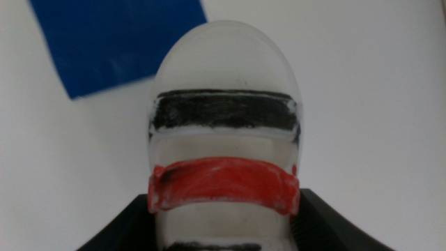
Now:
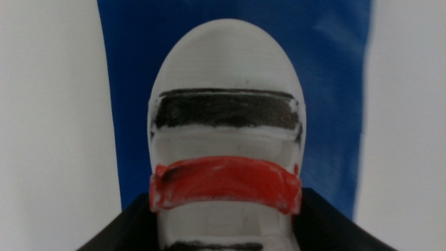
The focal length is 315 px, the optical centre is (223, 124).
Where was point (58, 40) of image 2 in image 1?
out of view
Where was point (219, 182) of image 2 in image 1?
moved
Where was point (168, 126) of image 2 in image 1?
moved
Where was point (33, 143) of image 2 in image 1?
out of view
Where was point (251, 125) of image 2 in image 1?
moved
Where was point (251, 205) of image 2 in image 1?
moved
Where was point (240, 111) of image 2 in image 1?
moved
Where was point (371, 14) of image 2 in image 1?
out of view
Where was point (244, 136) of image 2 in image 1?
moved
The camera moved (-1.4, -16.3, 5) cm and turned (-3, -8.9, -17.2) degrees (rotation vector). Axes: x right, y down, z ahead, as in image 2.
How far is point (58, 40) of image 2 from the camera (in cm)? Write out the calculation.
Same point in image 1: out of view, so can't triangulate
Depth ≈ 15.8 cm
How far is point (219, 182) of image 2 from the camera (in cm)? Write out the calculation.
Same point in image 1: it moved, so can't triangulate
Depth ≈ 8.6 cm
